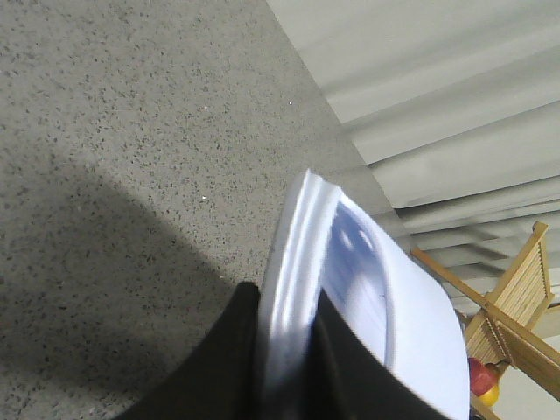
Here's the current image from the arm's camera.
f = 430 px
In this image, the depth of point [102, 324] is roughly 8.8 in.
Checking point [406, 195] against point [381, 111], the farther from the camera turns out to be point [406, 195].
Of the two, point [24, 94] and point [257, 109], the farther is point [257, 109].
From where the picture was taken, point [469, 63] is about 24.4 in away.
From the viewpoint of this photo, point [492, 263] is 48.0 in away.
